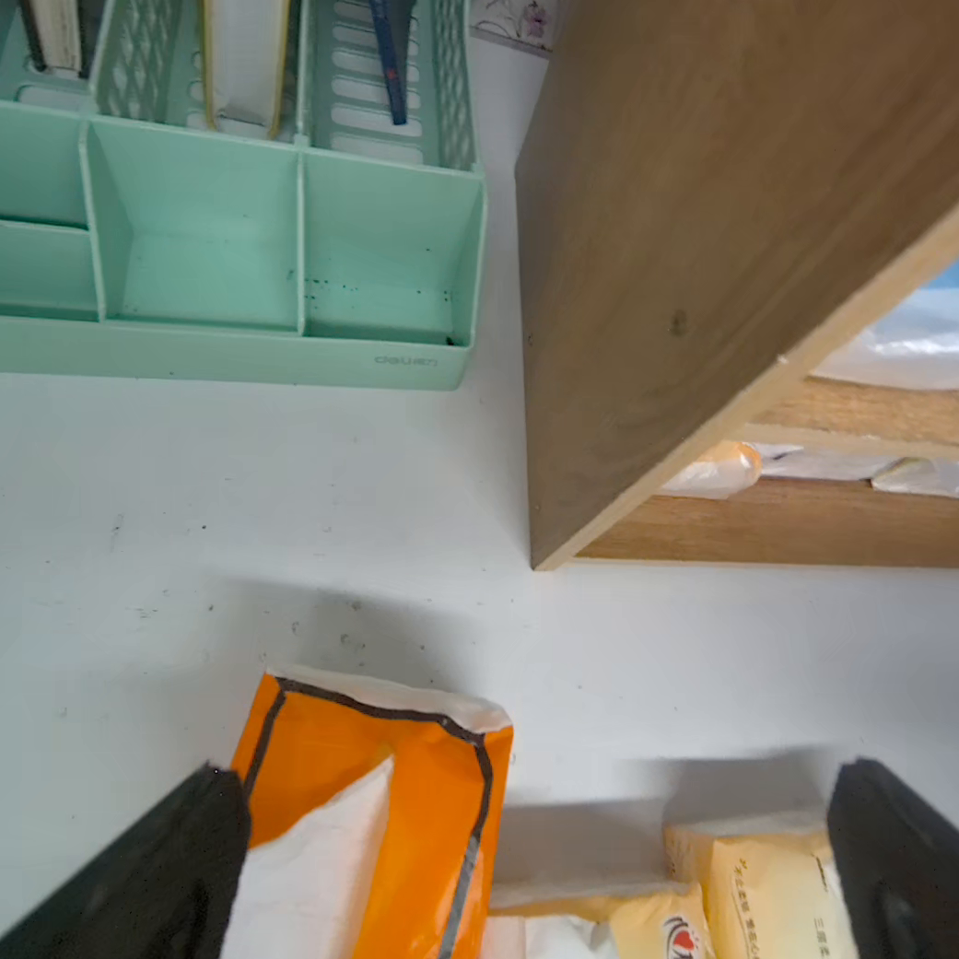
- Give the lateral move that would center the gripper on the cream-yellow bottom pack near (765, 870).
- 3.5 inches right
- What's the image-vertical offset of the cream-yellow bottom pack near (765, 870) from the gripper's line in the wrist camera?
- 6.7 inches down
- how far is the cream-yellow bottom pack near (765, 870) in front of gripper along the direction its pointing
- About 3.5 inches
